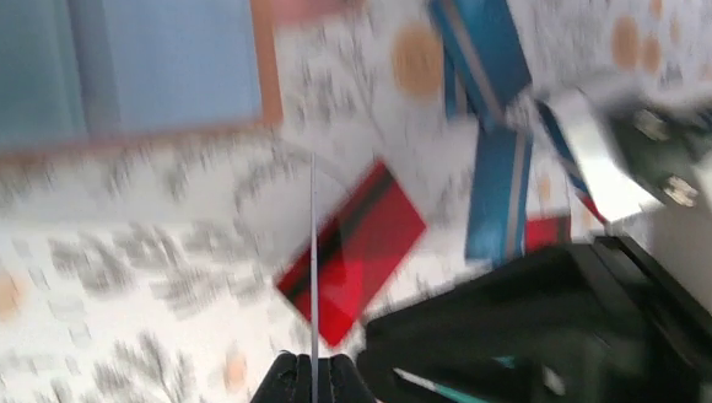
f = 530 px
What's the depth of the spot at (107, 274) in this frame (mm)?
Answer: 191 mm.
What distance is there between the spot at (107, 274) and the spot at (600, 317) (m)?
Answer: 0.164 m.
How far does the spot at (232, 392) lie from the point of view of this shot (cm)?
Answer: 23.0 cm.
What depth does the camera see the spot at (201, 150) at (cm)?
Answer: 21.1 cm.
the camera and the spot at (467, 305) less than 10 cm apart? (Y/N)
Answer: N.
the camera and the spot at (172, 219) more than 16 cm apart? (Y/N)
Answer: Y.
